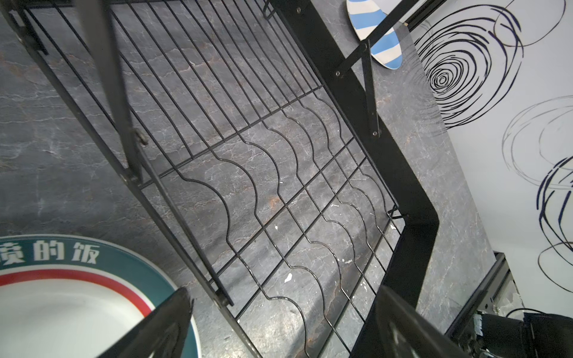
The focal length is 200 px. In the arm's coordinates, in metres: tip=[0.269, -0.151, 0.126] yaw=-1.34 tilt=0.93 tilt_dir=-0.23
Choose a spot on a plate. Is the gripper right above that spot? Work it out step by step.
Plate: pixel (80, 288)
Spot straight below the gripper: (222, 274)
Error right in the image: about -0.097 m
Error up in the image: about -0.004 m
Image right, in the arm's axes = (cos(yaw), sin(yaw)) = (cos(-1.34), sin(-1.34)) = (0.229, -0.973)
Image up, in the arm's axes = (-sin(yaw), cos(yaw)) = (0.973, 0.229)
Move = error right * image right + error up * image up = -0.097 * (0.229, -0.973) + (-0.004) * (0.973, 0.229) = (-0.026, 0.093) m
Target = tip + move = (0.269, -0.151) + (-0.026, 0.093) = (0.243, -0.058) m
Length of the move = sqrt((-0.026)^2 + 0.093^2) = 0.097 m
Lined up (within 0.02 m)? 0.097 >= 0.02, so no
